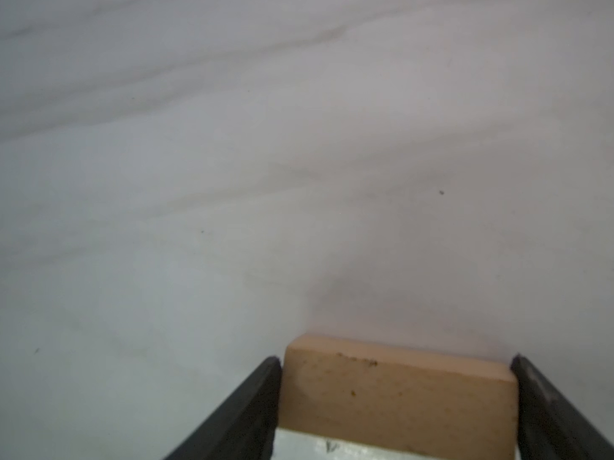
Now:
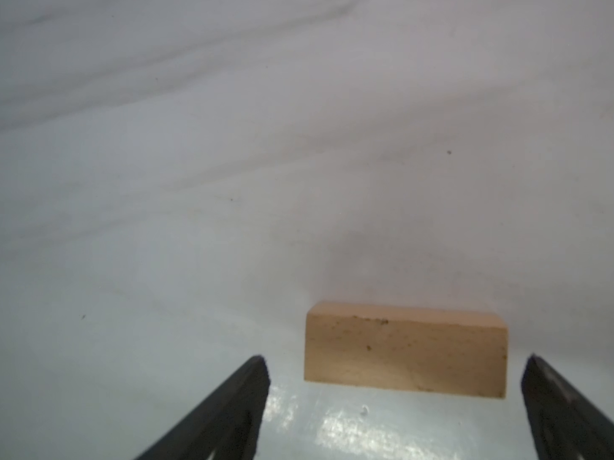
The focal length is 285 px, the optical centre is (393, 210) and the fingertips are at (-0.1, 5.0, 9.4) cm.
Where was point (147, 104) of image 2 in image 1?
[126, 124]
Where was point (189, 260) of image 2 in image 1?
[158, 296]
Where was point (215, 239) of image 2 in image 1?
[187, 275]
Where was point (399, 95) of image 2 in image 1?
[391, 127]
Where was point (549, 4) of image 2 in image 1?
[556, 35]
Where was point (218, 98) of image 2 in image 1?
[199, 121]
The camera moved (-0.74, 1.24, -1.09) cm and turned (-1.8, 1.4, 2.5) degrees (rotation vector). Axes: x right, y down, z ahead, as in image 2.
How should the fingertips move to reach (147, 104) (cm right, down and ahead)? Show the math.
In image 1: (126, 124)
Lens distortion: small
Without the rotation = (126, 124) rotated by (1.8, -1.4, -2.5) degrees = (106, 124)
Disparity in x = 106 - 147 = -41 px
Pixels from centre = 106 - 393 = -287 px
Depth = (focal length × move right - pixels from centre × move ahead) / disparity = (285 × (-0.74) - (-287) × (-1.09)) / (-41) = (-210.9 - 312.83) / (-41) = -523.73 / (-41) = 12.8 cm
Right of the camera ≈ -11.1 cm
Down from the camera ≈ -4.5 cm
Offset = (right, down, depth) - fingertips = (-11.1, -4.5, 12.8) - (-0.1, 5.0, 9.4) = (-11.0, -9.5, 3.4) cm
Between the fingers? no
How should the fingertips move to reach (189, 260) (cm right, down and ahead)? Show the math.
In image 1: (158, 296)
Lens distortion: small
Without the rotation = (158, 296) rotated by (1.8, -1.4, -2.5) degrees = (152, 298)
Disparity in y = 298 - 260 = 38 px
Pixels from centre = 298 - 210 = 88 px
Depth = (focal length × move down - pixels from centre × move ahead) / disparity = (285 × 1.24 - 88 × (-1.09)) / 38 = (353.4 - (-95.92)) / 38 = 449.32 / 38 = 11.8 cm
Right of the camera ≈ -8.5 cm
Down from the camera ≈ 1.9 cm
Offset = (right, down, depth) - fingertips = (-8.5, 1.9, 11.8) - (-0.1, 5.0, 9.4) = (-8.4, -3.1, 2.4) cm
Between the fingers? no
